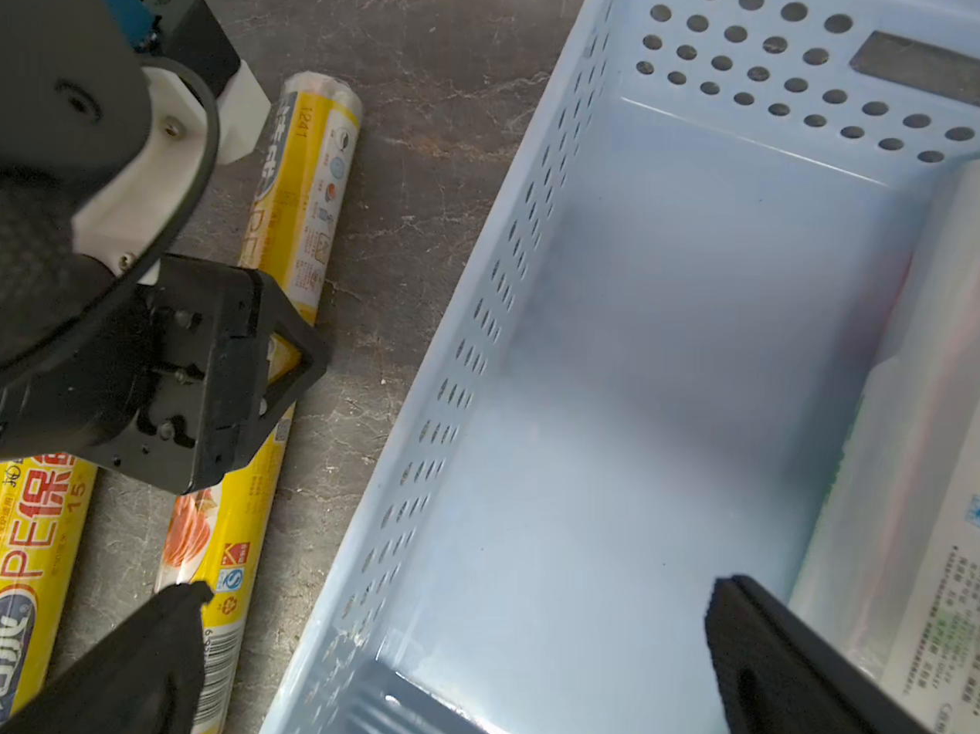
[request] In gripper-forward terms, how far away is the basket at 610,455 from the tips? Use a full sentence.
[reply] The approach depth from the fingertips to the basket at 610,455 is about 12.3 cm.
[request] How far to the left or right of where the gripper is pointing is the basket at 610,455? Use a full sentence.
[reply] To line the gripper up with the basket at 610,455, it needs to move 6.9 cm to the right.
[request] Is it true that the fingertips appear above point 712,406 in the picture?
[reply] No.
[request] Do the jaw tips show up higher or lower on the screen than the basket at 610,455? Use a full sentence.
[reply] In the image, the jaw tips appear lower than the basket at 610,455.
